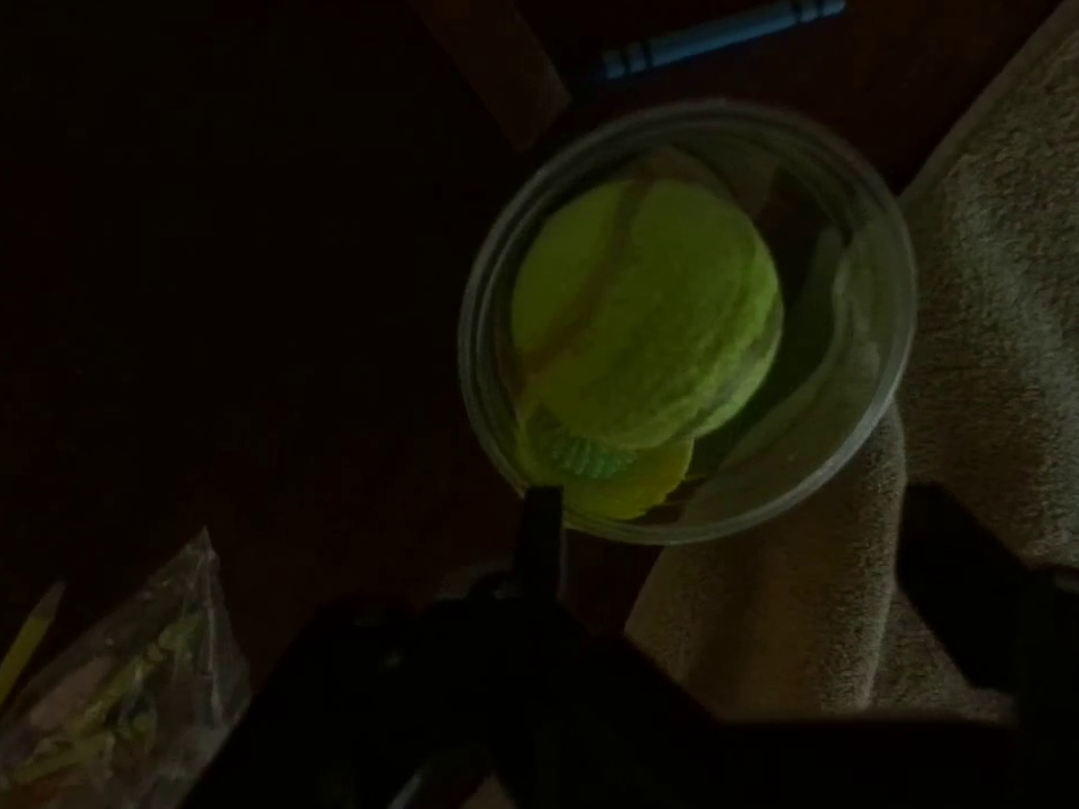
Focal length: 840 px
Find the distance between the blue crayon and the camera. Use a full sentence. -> The blue crayon appears at a camera distance of 9.7 inches.
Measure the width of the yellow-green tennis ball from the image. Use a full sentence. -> To grasp the yellow-green tennis ball, the gripper must open about 2.2 inches.
